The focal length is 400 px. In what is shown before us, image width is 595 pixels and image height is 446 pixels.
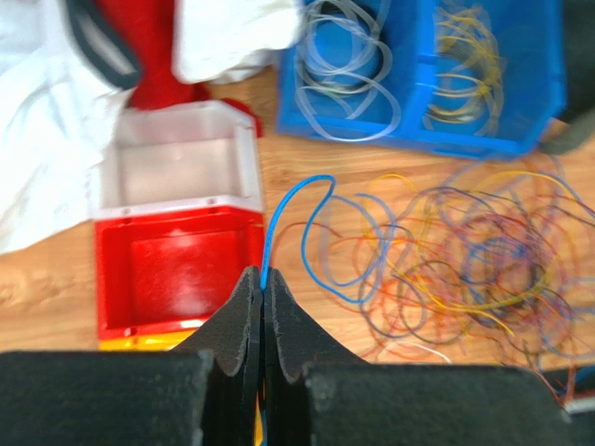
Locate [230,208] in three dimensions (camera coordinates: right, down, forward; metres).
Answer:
(-0.071, -0.015, 0.421)

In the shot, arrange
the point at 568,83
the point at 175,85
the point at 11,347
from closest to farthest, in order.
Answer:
the point at 175,85
the point at 11,347
the point at 568,83

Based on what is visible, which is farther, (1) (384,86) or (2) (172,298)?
(1) (384,86)

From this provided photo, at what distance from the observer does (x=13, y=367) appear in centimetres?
3.0

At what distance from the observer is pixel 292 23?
266 mm

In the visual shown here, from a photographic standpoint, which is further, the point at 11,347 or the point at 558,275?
the point at 558,275

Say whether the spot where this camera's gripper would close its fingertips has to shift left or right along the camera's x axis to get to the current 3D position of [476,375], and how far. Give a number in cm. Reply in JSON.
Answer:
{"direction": "right", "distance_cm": 2.7}

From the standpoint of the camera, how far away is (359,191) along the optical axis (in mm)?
524

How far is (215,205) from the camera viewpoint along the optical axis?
1.366 feet

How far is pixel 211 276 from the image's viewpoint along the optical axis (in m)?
0.475

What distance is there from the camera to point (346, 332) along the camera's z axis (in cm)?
48.6

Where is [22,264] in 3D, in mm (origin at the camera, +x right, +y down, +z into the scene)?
(-328, 49, 450)

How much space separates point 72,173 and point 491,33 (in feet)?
1.905

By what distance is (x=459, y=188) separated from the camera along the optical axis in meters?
0.542

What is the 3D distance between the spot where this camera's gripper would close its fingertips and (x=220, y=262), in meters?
0.342

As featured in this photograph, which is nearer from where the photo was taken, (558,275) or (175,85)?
(175,85)

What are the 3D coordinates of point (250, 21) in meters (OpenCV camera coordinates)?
(-0.030, -0.127, 0.253)

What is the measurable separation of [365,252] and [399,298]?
2.71 inches

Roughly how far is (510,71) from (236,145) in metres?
0.365

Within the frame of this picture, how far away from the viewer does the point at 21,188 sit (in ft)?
1.364

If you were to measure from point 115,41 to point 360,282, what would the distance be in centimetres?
36.4

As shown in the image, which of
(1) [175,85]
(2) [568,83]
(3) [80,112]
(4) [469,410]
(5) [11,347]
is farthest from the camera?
(2) [568,83]

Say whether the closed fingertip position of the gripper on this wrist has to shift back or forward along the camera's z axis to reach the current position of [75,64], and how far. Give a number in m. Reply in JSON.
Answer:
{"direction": "forward", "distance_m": 0.149}

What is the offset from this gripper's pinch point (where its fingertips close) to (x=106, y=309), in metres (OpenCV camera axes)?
(-0.176, 0.065, 0.232)

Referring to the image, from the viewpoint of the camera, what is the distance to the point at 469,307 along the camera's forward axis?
1.670ft

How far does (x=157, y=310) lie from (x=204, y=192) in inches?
6.03

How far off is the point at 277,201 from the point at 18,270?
1.053 ft
